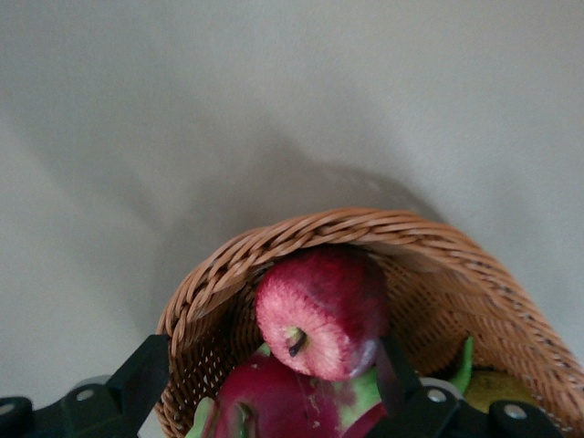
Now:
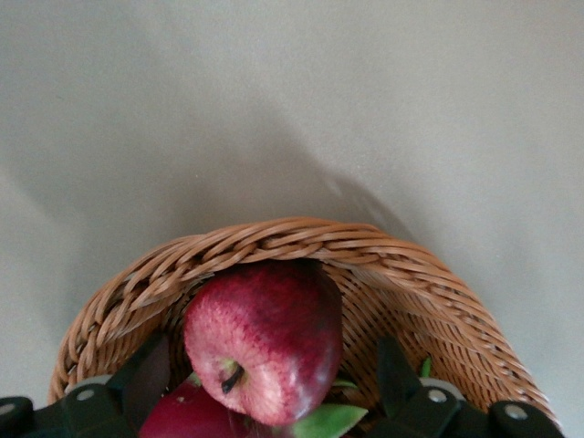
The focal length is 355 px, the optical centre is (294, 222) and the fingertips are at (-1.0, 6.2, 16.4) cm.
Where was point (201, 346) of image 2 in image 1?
[270, 318]
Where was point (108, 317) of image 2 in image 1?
[195, 297]
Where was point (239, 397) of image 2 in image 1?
[304, 359]
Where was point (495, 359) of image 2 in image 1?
[529, 328]
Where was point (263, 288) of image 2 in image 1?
[317, 267]
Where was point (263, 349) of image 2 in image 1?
[321, 314]
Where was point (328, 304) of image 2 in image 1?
[373, 279]
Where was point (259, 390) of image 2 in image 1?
[320, 349]
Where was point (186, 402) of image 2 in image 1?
[259, 368]
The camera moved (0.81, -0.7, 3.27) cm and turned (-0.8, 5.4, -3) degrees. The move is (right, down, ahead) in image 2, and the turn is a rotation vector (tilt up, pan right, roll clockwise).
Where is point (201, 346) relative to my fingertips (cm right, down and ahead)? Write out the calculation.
Same point in image 1: (270, 318)
Lens distortion: small
Without the rotation = (270, 318) rotated by (0.8, -5.4, 3) degrees = (231, 311)
Disparity in y = 311 - 346 = -35 px
Pixels from centre = 311 - 222 = 89 px
Depth = (focal length * move down - pixels from centre * move ahead) / disparity = (355 * (-0.7) - 89 * 3.27) / (-35) = (-248.5 - 291.03) / (-35) = -539.53 / (-35) = 15.4 cm
Right of the camera = (x - centre x) * depth / focal length = (201 - 294) * 15.4 / 355 = -4.0 cm
Down from the camera = (y - centre y) * depth / focal length = (346 - 222) * 15.4 / 355 = 5.4 cm
Offset = (right, down, depth) - fingertips = (-4.0, 5.4, 15.4) - (-1.0, 6.2, 16.4) = (-3.0, -0.8, -1.0) cm
Would the fingertips close on that exact spot? maybe
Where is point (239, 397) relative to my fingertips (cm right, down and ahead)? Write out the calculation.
Same point in image 1: (304, 359)
Lens distortion: small
Without the rotation = (304, 359) rotated by (0.8, -5.4, 3) degrees = (264, 353)
Disparity in y = 353 - 397 = -44 px
Pixels from centre = 353 - 222 = 131 px
Depth = (focal length * move down - pixels from centre * move ahead) / disparity = (355 * (-0.7) - 131 * 3.27) / (-44) = (-248.5 - 428.37) / (-44) = -676.87 / (-44) = 15.4 cm
Right of the camera = (x - centre x) * depth / focal length = (239 - 294) * 15.4 / 355 = -2.4 cm
Down from the camera = (y - centre y) * depth / focal length = (397 - 222) * 15.4 / 355 = 7.6 cm
Offset = (right, down, depth) - fingertips = (-2.4, 7.6, 15.4) - (-1.0, 6.2, 16.4) = (-1.4, 1.4, -1.0) cm
Would the fingertips close on that exact spot? maybe
